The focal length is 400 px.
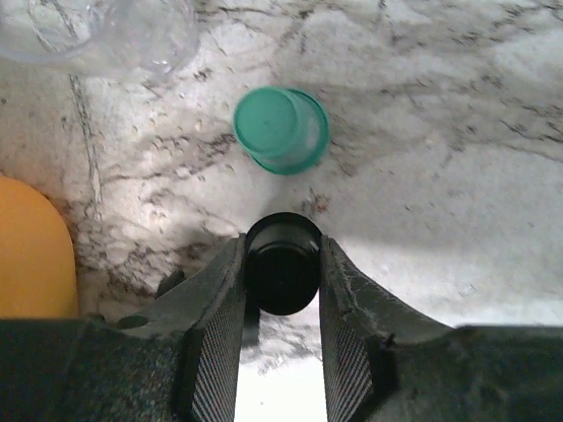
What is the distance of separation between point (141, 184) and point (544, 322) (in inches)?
7.39

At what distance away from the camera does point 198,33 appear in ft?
0.581

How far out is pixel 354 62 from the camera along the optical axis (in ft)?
0.554

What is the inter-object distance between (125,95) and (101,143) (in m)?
0.025

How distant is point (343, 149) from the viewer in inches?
6.80

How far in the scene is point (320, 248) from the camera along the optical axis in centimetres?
13.6

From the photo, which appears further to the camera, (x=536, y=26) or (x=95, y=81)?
(x=95, y=81)

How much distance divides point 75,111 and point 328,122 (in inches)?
4.72

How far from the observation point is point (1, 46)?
18.9cm

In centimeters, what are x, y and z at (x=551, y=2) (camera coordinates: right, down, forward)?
(10.9, -8.5, 15.6)

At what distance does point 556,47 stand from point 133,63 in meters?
0.172

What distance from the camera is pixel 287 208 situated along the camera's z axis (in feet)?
0.586

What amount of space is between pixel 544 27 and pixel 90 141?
0.204 meters

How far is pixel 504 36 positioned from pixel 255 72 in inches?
4.14

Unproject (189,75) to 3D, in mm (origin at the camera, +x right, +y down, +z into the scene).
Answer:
(-42, -62, 180)

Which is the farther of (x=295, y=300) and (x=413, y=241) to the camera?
(x=413, y=241)

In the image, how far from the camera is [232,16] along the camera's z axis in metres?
0.175

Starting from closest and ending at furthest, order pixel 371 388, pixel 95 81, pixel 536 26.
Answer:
1. pixel 371 388
2. pixel 536 26
3. pixel 95 81

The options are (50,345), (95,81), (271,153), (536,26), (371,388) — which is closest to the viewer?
(50,345)

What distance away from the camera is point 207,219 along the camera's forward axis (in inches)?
7.24

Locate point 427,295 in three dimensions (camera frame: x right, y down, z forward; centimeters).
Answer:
(6.3, 3.7, 17.3)

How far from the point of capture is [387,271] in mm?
174

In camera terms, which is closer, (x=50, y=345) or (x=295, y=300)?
(x=50, y=345)
